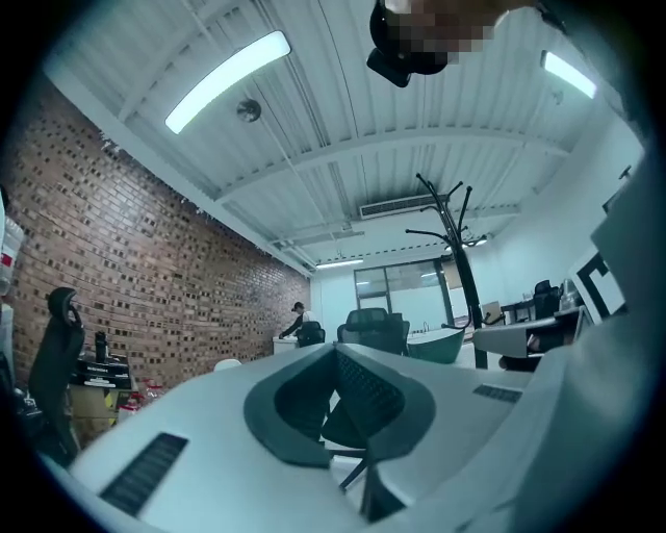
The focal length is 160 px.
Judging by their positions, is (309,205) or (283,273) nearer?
(309,205)

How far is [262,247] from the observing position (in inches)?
177.68

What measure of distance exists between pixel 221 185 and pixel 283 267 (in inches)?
134.62

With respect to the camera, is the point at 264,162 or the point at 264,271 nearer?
the point at 264,162

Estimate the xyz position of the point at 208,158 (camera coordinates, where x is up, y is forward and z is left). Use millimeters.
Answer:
(2020, 2230, 2400)

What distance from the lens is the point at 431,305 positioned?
21.321 ft

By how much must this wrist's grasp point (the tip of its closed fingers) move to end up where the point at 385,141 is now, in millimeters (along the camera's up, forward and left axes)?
(2030, 1989, -843)

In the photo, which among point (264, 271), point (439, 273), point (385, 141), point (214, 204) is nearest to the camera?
point (385, 141)

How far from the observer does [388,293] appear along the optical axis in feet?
23.709

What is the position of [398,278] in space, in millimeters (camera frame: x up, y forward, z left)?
(-755, 7335, -3182)

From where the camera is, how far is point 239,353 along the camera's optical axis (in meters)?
2.996

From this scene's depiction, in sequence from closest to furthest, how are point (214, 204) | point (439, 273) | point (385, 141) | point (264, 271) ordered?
1. point (385, 141)
2. point (214, 204)
3. point (264, 271)
4. point (439, 273)

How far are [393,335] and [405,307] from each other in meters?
5.928

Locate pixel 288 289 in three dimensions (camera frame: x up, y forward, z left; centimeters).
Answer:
(-102.2, 579.6, 167.4)

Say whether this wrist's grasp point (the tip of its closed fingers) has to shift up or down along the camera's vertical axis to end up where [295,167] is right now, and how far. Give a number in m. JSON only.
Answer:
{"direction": "up", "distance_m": 1.734}

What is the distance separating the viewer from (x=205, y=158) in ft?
7.236

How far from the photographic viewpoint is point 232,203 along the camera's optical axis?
3.504m

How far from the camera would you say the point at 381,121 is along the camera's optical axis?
1983 millimetres

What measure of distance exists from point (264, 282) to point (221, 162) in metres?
3.267

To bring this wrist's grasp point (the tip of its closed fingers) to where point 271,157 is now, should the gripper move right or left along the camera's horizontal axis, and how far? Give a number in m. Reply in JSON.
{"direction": "left", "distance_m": 1.161}

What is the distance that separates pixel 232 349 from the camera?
111.82 inches

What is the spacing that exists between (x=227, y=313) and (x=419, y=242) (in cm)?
716.0

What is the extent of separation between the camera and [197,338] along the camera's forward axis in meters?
2.118

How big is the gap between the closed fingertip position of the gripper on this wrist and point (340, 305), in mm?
7664

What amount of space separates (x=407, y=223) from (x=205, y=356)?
5.560 meters

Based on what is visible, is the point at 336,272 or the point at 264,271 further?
the point at 336,272

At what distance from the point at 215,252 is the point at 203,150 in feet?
6.727
